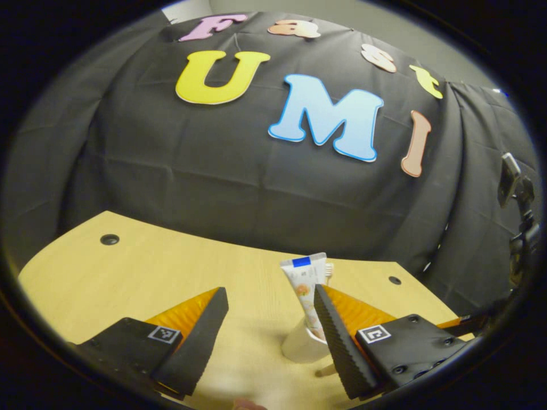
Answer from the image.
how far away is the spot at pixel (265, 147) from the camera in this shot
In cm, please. The photo places the spot at pixel (265, 147) at a depth of 60.3cm.
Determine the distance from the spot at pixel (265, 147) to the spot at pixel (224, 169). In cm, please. Going straight from the spot at pixel (265, 147) to the spot at pixel (224, 169) covers 16.5cm.
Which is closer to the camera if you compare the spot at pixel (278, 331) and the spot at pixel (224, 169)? Comparing the spot at pixel (278, 331) and the spot at pixel (224, 169), the smaller distance from the camera belongs to the spot at pixel (278, 331).
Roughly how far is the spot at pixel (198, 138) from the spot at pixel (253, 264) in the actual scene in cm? Going straight from the spot at pixel (198, 138) to the spot at pixel (253, 264) covers 50.9cm.
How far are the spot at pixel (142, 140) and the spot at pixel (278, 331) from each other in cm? The real-world distance between the spot at pixel (142, 140) and the spot at pixel (278, 331) is approximately 79.7cm.
